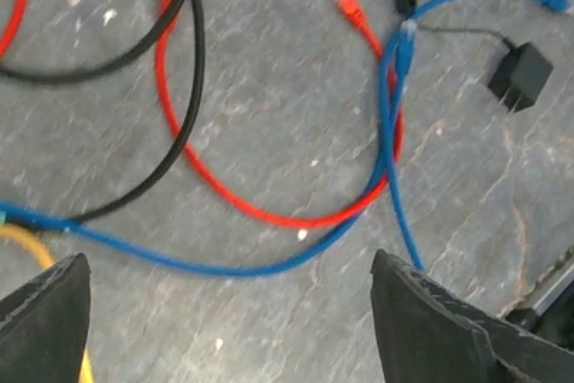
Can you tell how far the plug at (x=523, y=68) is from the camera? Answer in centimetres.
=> 52.2 cm
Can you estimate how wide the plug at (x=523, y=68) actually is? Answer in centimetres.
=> 5.6 cm
